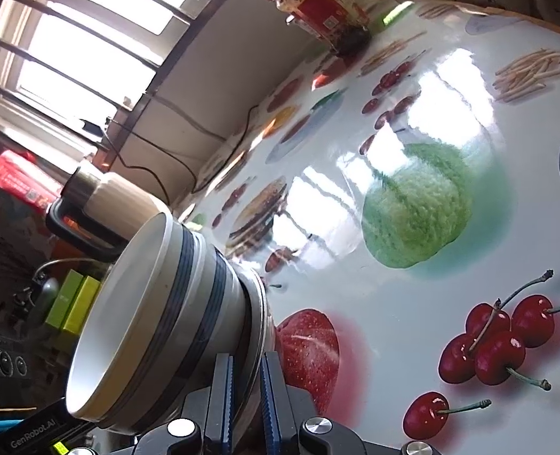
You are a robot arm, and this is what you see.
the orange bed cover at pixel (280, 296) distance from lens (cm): No orange bed cover visible
the white bowls at pixel (154, 319) ↔ the point at (372, 249) distance (cm): 11.7
